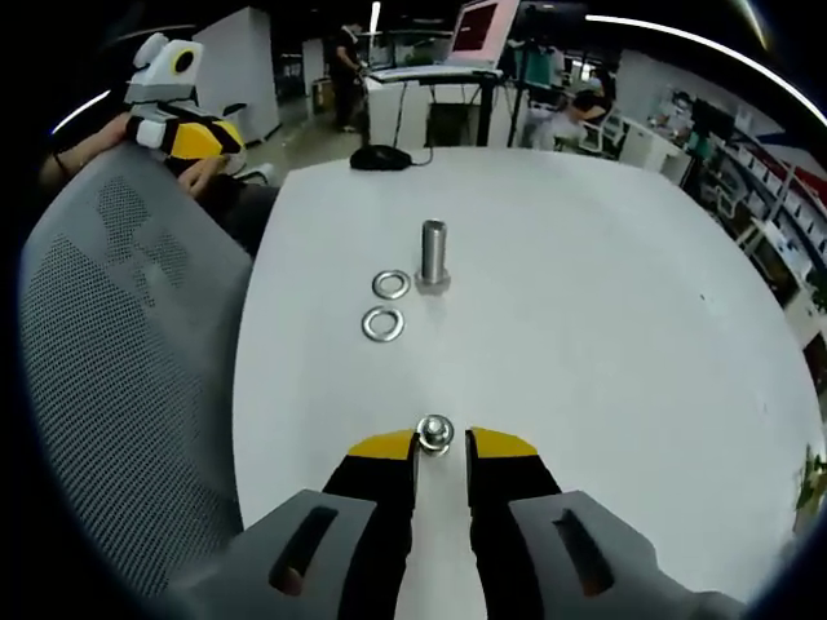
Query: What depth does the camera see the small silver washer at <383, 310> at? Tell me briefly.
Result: Roughly 9.3 in.
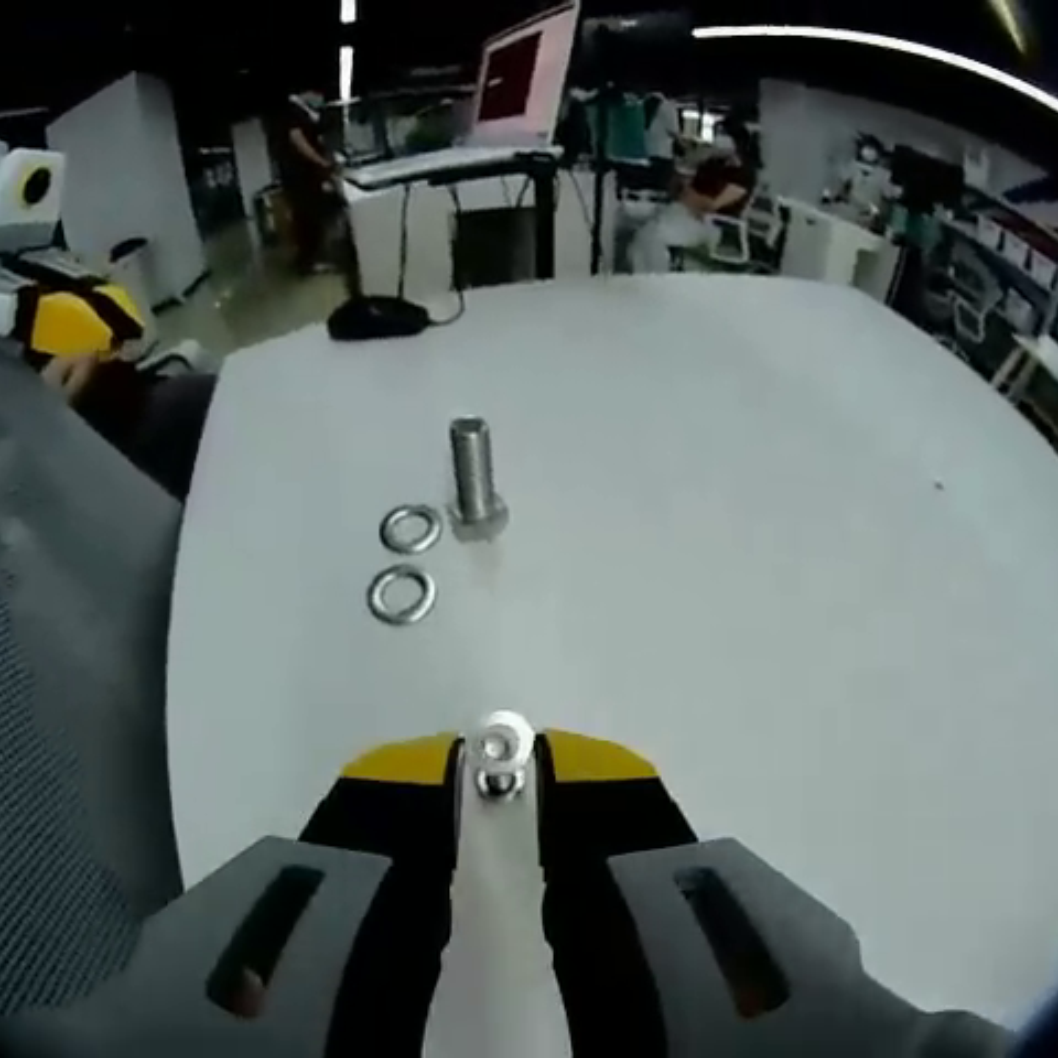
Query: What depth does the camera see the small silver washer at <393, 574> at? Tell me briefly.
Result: Roughly 9.6 in.
